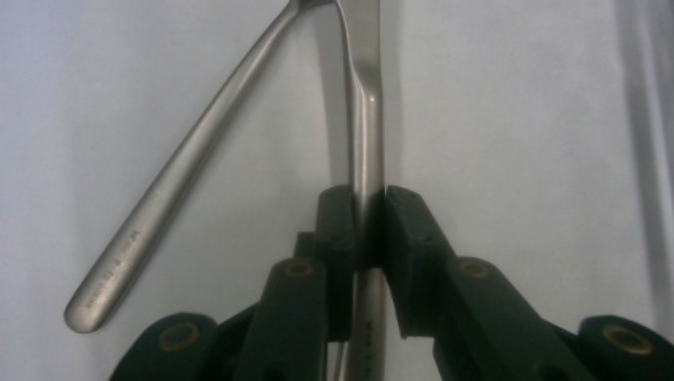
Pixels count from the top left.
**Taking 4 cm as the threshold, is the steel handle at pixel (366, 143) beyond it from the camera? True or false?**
True.

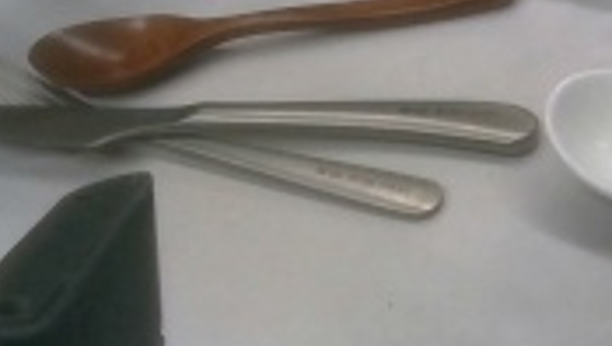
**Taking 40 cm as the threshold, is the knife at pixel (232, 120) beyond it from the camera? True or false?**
False.

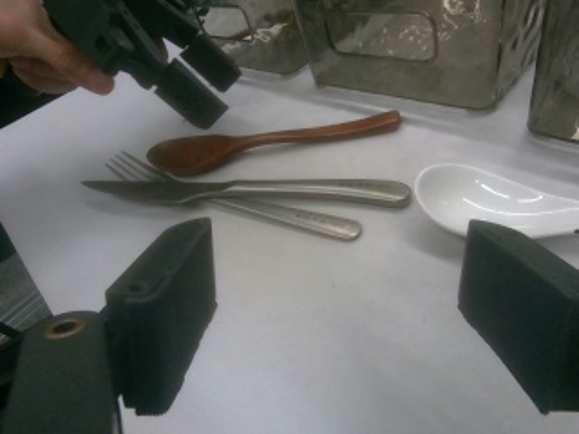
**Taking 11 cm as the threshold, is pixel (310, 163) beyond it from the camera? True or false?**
True.

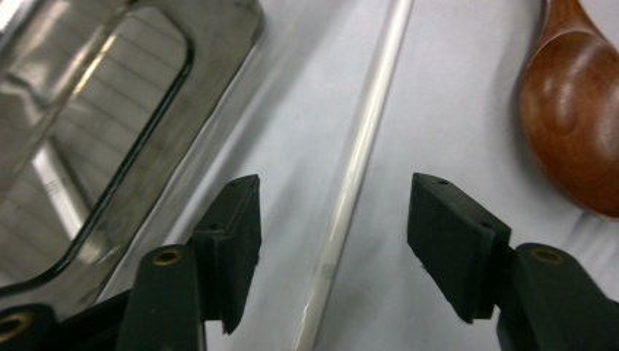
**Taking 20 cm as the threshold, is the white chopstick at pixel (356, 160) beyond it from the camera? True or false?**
False.

